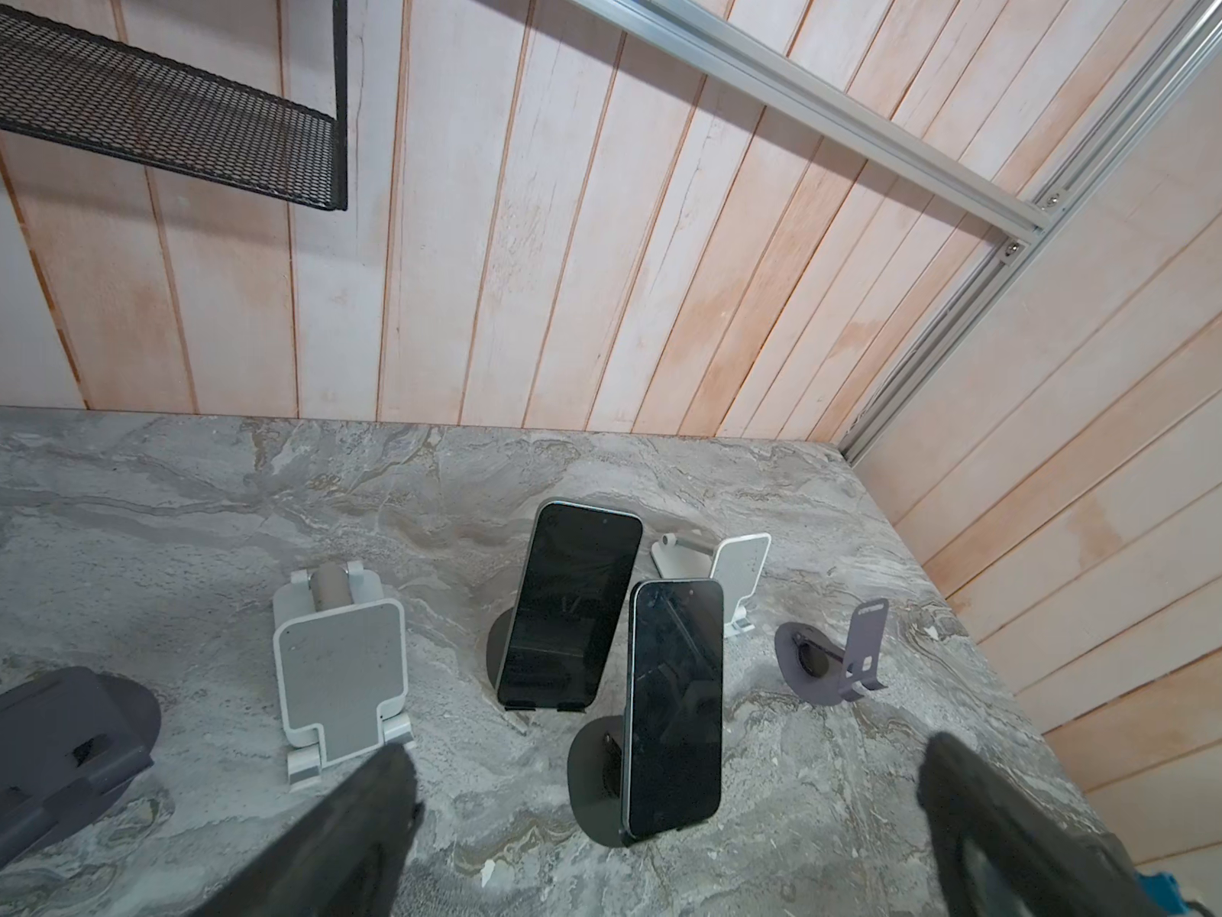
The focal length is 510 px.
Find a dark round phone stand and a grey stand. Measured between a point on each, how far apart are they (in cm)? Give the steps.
Dark round phone stand: pixel (597, 740), depth ≈ 39.2 cm
Grey stand: pixel (851, 676), depth ≈ 47.8 cm
Gap in the image plane ≈ 22.6 cm
Depth gap = 47.8 − 39.2 = 8.6 cm
Straight-line distance = √(gap in the image plane² + depth gap²) = √(22.6² + 8.6²) = 24.2 cm
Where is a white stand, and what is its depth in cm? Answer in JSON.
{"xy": [337, 619], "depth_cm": 30.0}
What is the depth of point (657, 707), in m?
0.33
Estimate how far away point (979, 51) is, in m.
0.49
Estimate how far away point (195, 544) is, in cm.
36.8
